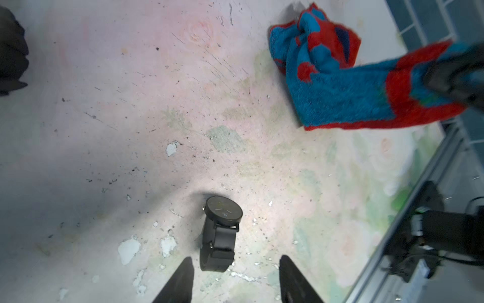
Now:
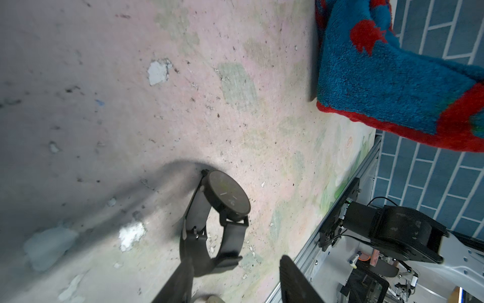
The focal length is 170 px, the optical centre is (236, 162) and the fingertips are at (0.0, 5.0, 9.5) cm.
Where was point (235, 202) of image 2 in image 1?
[228, 214]
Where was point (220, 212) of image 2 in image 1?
[213, 220]
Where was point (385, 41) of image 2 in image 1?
[315, 71]
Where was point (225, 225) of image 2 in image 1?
[215, 228]
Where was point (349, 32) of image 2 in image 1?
[297, 73]
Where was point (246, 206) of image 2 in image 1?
[238, 215]
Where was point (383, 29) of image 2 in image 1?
[319, 62]
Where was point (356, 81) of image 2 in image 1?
[316, 101]
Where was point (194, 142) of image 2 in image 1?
[200, 181]
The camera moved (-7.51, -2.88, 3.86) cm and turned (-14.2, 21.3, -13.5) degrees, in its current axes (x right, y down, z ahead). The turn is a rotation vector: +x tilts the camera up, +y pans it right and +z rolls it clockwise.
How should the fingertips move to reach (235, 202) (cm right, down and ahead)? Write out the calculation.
Same point in image 1: (228, 214)
Lens distortion: small
Corrected for the turn = (228, 214) rotated by (14.2, -21.3, 13.5) degrees = (154, 162)
Disparity in x = 154 - 235 = -81 px
Pixels from centre = 154 - 236 = -82 px
Depth = (focal length * move right - pixels from centre * move ahead) / disparity = (170 * (-7.51) - (-82) * 3.86) / (-81) = (-1276.7 - (-316.52)) / (-81) = -960.18 / (-81) = 11.9 cm
Right of the camera = (x - centre x) * depth / focal length = (235 - 236) * 11.9 / 170 = -0.1 cm
Down from the camera = (y - centre y) * depth / focal length = (202 - 162) * 11.9 / 170 = 2.8 cm
Offset = (right, down, depth) - fingertips = (-0.1, 2.8, 11.9) - (0.0, 5.0, 9.5) = (-0.1, -2.2, 2.4) cm
Between the fingers? no
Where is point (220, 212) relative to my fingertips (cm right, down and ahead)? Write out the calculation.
Same point in image 1: (213, 220)
Lens distortion: small
Corrected for the turn = (213, 220) rotated by (14.2, -21.3, 13.5) degrees = (135, 165)
Disparity in x = 135 - 220 = -85 px
Pixels from centre = 135 - 236 = -101 px
Depth = (focal length * move right - pixels from centre * move ahead) / disparity = (170 * (-7.51) - (-101) * 3.86) / (-85) = (-1276.7 - (-389.86)) / (-85) = -886.84 / (-85) = 10.4 cm
Right of the camera: about -1.0 cm
Down from the camera: about 2.9 cm
Offset = (right, down, depth) - fingertips = (-1.0, 2.9, 10.4) - (0.0, 5.0, 9.5) = (-1.0, -2.1, 0.9) cm
Between the fingers? no
